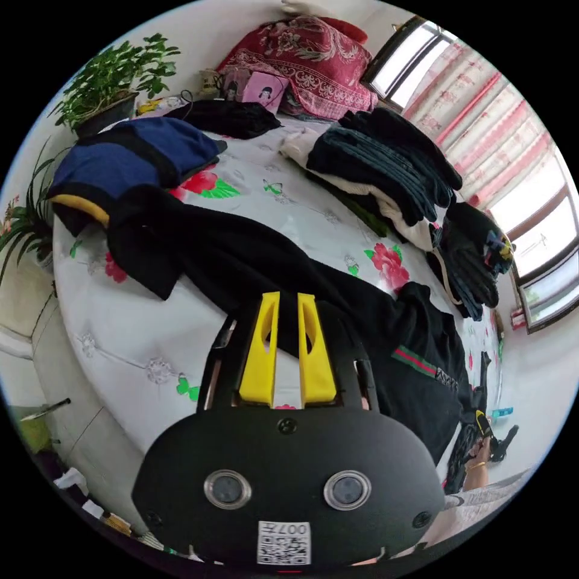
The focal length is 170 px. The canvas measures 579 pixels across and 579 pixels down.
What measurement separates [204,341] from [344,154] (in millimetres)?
470

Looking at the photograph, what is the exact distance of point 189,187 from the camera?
260mm

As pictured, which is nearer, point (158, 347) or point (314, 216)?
point (158, 347)

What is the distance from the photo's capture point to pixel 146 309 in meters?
0.18

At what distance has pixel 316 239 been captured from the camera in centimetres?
31.9

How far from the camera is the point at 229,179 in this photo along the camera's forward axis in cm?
29.9

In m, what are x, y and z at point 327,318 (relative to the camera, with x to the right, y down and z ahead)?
(0.022, 0.014, 0.099)

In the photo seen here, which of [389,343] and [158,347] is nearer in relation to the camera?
[158,347]

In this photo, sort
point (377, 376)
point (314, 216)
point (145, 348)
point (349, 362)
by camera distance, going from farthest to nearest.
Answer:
point (314, 216) > point (377, 376) > point (145, 348) > point (349, 362)

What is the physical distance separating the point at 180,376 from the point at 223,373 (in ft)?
0.53

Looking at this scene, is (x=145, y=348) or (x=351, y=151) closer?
(x=145, y=348)

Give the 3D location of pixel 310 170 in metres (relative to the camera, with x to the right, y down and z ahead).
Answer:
(0.047, -0.312, 0.360)

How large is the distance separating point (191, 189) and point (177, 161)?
68 millimetres

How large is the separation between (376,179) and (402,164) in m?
0.09

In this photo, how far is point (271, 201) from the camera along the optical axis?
31.2 centimetres

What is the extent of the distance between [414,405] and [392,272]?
0.32 meters

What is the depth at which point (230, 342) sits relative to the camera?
0.08 m

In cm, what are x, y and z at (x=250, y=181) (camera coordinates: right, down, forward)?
(-8.9, -24.5, 31.5)

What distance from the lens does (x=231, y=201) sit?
0.922 ft

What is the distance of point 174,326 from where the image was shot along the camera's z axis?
18.7cm

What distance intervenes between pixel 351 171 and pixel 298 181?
0.13 meters

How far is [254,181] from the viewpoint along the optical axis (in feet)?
1.05

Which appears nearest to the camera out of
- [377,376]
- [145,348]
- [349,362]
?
[349,362]
